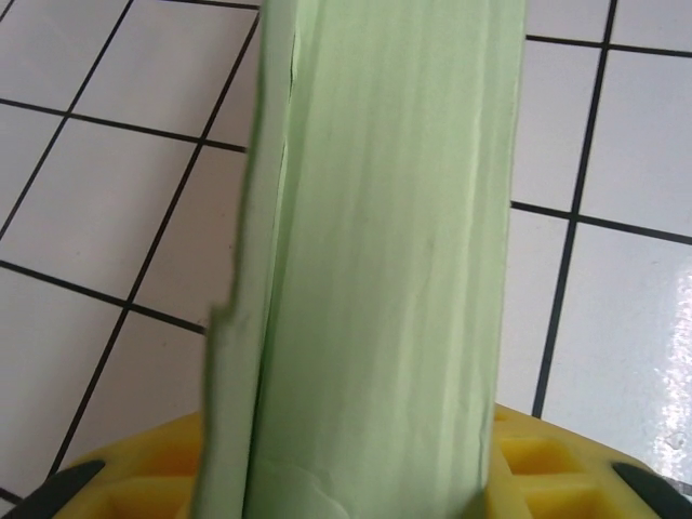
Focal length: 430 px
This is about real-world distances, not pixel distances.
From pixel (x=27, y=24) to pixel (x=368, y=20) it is 354 mm.
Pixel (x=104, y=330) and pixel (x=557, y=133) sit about 250 mm from each other.
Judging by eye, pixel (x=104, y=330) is 219 mm from the camera.
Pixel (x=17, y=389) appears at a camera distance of 216 mm.
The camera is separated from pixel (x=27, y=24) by 303 mm.
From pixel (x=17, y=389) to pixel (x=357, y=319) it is 237 mm.
